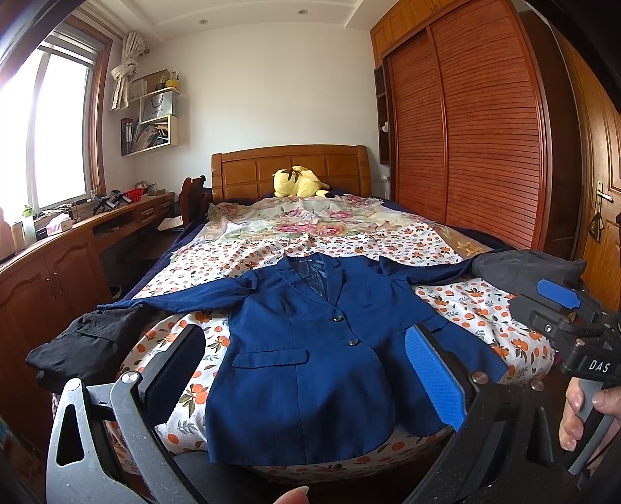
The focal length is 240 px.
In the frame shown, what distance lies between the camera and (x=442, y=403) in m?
0.068

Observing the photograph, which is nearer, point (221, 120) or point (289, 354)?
point (289, 354)

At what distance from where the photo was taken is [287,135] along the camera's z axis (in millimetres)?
2031

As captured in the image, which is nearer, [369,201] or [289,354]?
[289,354]

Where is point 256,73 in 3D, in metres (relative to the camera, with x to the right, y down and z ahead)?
(-0.456, -1.800, 1.753)

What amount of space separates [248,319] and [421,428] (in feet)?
1.363

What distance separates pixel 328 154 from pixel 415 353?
7.356 ft

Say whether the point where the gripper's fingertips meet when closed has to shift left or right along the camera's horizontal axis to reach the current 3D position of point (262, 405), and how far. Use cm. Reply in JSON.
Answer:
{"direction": "left", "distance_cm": 5.7}

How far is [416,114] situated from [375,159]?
33.87 inches

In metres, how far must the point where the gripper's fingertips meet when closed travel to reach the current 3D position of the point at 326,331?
0.365

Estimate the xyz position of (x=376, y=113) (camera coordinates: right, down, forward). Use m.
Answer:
(0.737, -1.503, 2.028)

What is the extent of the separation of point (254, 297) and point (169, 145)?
2.032 m

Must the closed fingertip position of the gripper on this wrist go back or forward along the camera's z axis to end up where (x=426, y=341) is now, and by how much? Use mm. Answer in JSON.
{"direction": "back", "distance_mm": 39}

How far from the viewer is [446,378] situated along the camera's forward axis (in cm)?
6.9

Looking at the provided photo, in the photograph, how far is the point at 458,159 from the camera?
1.050 metres

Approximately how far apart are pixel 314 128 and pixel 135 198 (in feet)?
5.670

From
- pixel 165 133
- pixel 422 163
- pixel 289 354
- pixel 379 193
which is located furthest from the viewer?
pixel 379 193

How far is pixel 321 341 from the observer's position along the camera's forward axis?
0.440 meters

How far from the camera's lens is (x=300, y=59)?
1.744 m

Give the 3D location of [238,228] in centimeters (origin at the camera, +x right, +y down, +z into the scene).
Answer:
(-38.7, -18.5, 136.0)

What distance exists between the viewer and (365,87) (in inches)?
75.17

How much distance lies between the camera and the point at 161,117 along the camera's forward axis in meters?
1.571

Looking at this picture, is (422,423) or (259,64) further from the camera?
(259,64)

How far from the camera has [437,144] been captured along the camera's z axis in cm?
120.6

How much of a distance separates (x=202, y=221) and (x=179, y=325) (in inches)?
46.86

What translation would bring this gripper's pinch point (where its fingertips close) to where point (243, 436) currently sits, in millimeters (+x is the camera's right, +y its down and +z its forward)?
(-81, 199, 116)

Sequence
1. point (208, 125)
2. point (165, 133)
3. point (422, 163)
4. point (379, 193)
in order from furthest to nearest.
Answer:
point (379, 193), point (208, 125), point (165, 133), point (422, 163)
